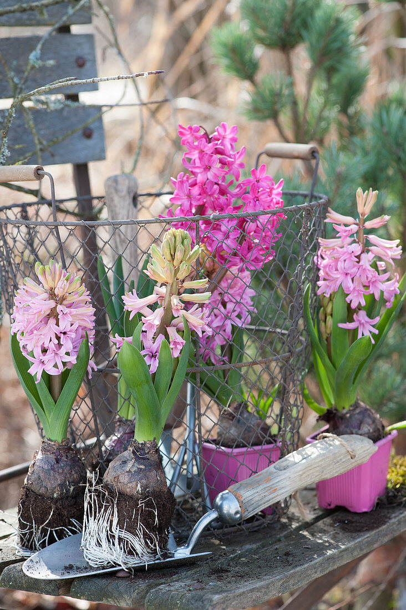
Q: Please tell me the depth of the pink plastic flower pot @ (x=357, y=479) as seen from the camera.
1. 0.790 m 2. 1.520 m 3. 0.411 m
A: 1.
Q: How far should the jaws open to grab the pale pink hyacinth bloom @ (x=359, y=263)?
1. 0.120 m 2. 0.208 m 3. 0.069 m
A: 3.
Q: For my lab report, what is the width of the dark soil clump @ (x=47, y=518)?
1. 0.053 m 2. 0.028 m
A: 1.
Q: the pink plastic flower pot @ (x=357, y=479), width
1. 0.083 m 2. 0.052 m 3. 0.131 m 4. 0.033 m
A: 1.
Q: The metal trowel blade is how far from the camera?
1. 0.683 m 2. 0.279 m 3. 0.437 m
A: 1.
